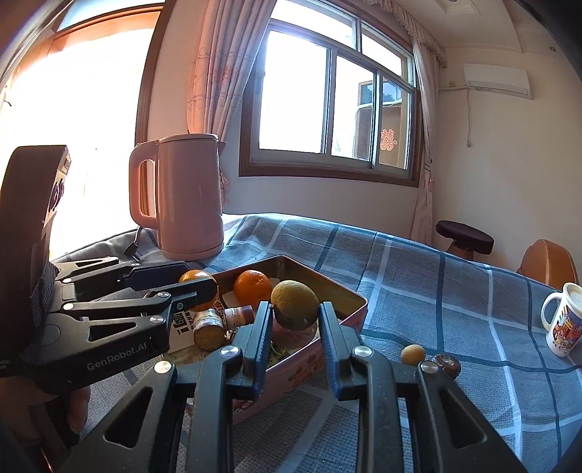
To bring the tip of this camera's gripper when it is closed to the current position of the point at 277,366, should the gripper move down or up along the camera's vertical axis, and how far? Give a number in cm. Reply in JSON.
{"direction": "down", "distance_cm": 4.4}

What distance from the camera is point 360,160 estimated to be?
1.597 metres

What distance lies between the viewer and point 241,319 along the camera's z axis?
206mm

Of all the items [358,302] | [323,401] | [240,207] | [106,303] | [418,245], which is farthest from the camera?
[240,207]

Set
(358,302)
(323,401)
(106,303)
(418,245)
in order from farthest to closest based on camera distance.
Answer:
1. (418,245)
2. (358,302)
3. (323,401)
4. (106,303)

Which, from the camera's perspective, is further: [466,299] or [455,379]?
[466,299]

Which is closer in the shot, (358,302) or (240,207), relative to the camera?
(358,302)

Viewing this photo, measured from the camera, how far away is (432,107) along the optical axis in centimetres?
154.3

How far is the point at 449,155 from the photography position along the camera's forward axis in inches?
71.74

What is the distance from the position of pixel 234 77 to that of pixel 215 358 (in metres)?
1.120

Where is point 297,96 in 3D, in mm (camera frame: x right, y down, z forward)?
(27, -978, 1179)

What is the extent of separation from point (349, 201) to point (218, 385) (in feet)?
5.359

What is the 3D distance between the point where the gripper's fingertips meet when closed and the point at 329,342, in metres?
0.046

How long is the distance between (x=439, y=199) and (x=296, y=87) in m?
1.890

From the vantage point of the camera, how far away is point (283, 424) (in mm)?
134

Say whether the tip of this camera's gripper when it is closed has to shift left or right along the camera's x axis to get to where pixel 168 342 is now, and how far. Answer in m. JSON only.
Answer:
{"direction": "left", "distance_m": 0.063}

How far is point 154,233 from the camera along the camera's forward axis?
17.15 inches

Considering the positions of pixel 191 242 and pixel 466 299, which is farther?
pixel 191 242

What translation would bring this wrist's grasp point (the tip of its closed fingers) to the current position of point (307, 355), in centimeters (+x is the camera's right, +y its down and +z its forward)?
(1.0, 4.5, 3.2)

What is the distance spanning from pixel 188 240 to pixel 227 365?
1.157 feet

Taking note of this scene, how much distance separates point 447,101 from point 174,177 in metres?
2.765

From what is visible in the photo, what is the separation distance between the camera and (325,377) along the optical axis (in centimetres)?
18.0

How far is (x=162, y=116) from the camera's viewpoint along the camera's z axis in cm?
77.8

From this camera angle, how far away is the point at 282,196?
4.193 feet

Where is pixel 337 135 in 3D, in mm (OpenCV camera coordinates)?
(317, -831, 1445)

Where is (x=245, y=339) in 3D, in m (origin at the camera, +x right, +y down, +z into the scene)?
(-0.021, 0.038, 0.088)

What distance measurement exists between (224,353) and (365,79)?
2.032 metres
